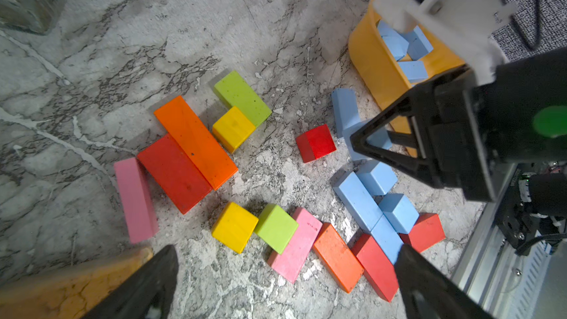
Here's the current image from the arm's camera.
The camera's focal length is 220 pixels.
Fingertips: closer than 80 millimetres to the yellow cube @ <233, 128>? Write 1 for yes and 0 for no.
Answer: 0
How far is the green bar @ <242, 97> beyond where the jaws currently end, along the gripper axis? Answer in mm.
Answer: The green bar @ <242, 97>: 156 millimetres.
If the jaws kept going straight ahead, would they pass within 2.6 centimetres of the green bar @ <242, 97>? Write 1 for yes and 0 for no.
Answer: 0
